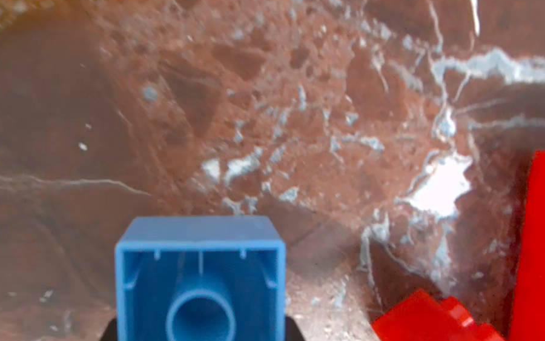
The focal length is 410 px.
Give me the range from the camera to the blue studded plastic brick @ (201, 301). 88 millimetres from the camera.
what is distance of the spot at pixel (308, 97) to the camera I'd estimate 130 millimetres.
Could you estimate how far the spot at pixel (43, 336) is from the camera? Depth: 129 millimetres.
